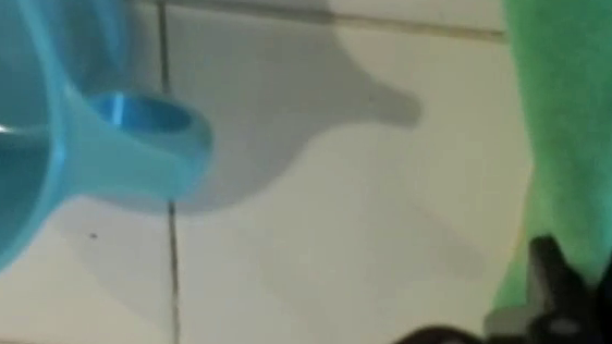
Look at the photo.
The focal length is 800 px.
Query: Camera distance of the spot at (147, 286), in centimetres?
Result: 24.5
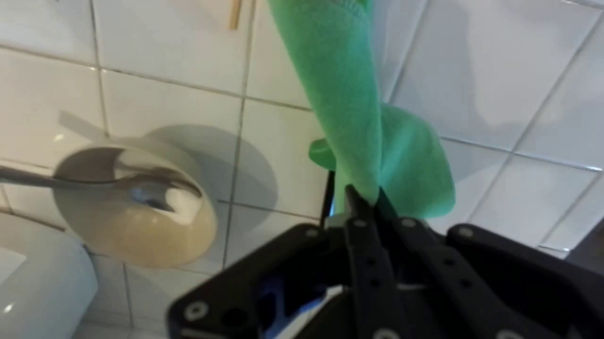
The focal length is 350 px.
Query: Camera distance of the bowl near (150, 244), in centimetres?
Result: 31.0
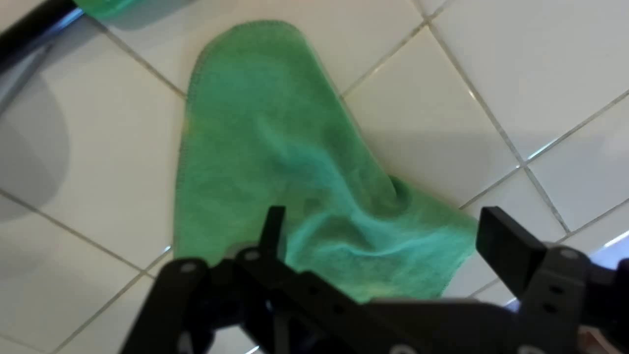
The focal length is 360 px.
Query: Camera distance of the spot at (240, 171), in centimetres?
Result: 19.4
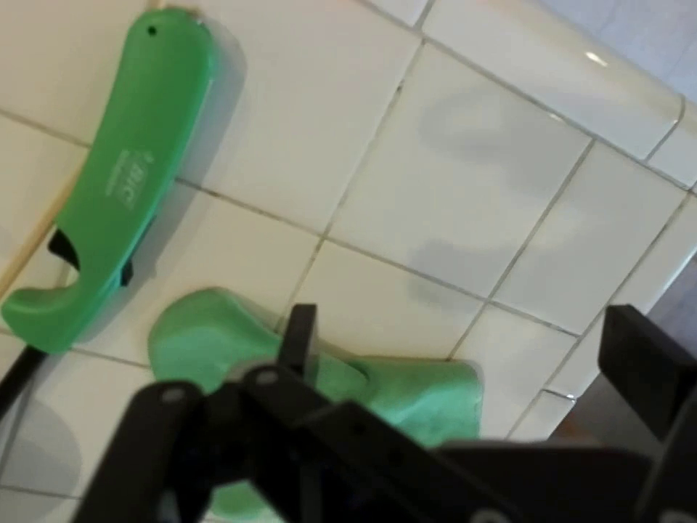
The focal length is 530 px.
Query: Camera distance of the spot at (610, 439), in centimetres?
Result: 187.5
